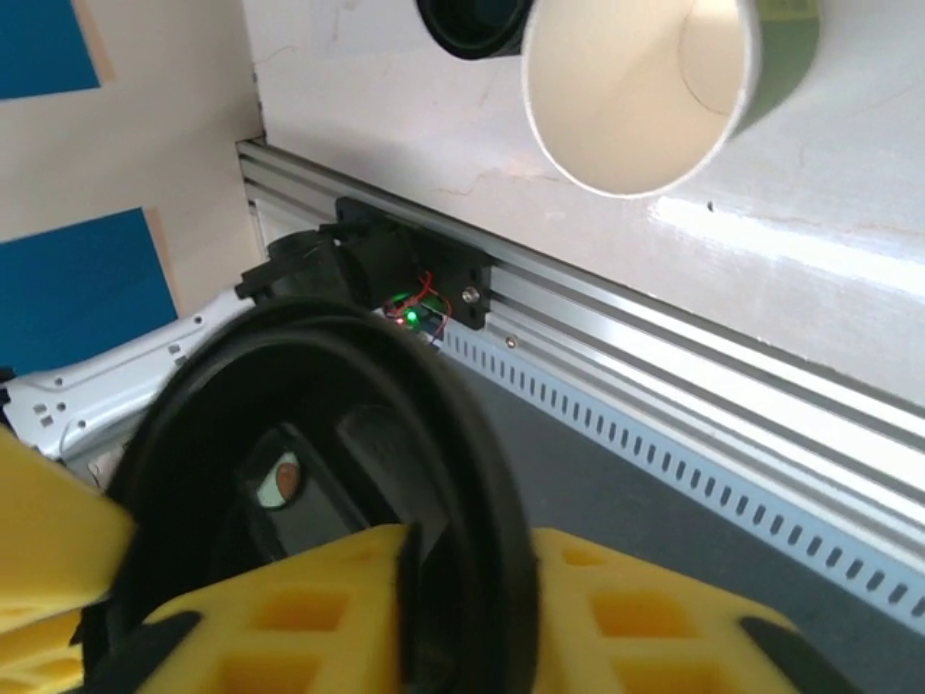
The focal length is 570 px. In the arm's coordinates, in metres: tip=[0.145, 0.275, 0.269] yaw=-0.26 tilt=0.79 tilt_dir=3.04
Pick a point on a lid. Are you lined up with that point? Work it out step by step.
Lid: pixel (311, 369)
Spot straight below the gripper: (884, 194)
Error right in the image ~ -0.040 m
Error up in the image ~ 0.018 m (measured in the arm's xy plane; from this camera angle, the point appears below the landing spot)
Image right, in the arm's axes = (cos(yaw), sin(yaw)) = (cos(-0.26), sin(-0.26)) = (0.966, -0.257)
Image up, in the arm's axes = (-sin(yaw), cos(yaw)) = (0.257, 0.966)
Move = error right * image right + error up * image up = -0.040 * (0.966, -0.257) + 0.018 * (0.257, 0.966) = (-0.034, 0.028) m
New position = tip + move = (0.145, 0.275) + (-0.034, 0.028) = (0.111, 0.303) m
Distance to move = sqrt((-0.034)**2 + 0.028**2) = 0.044 m
Lined up (within 0.02 m)? 0.044 >= 0.02, so no
